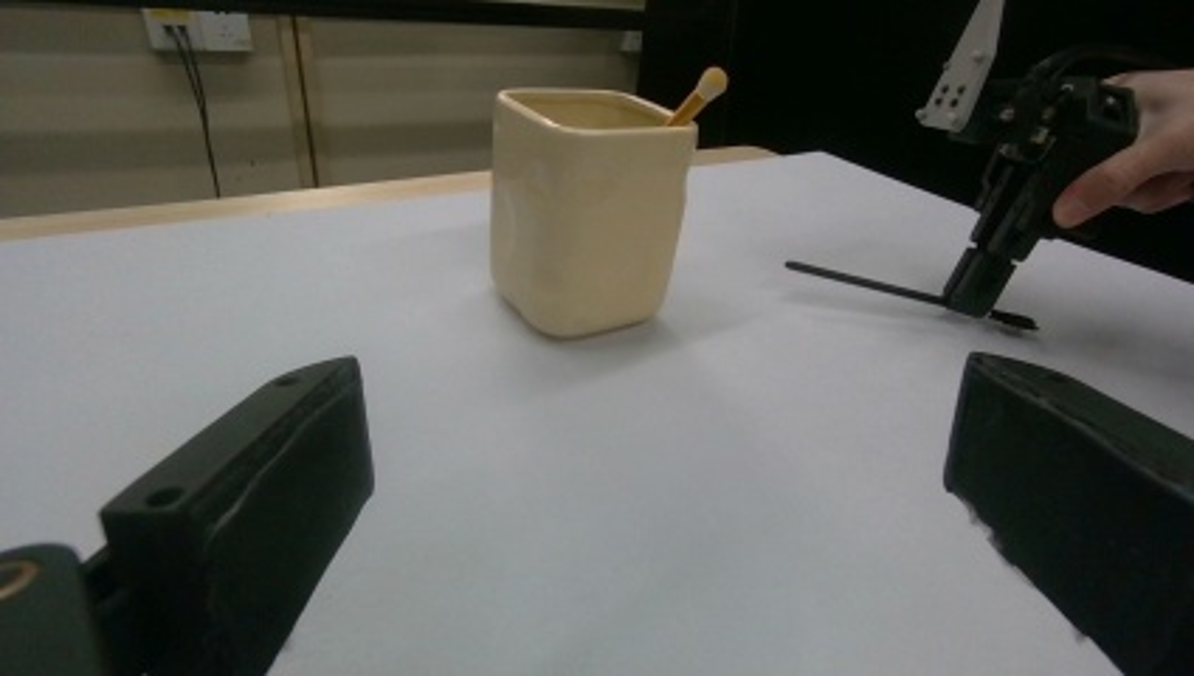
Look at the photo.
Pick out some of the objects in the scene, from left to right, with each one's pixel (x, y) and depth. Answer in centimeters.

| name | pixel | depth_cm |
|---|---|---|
| cream ceramic cup | [589, 187] | 27.0 |
| yellow stick | [713, 83] | 28.1 |

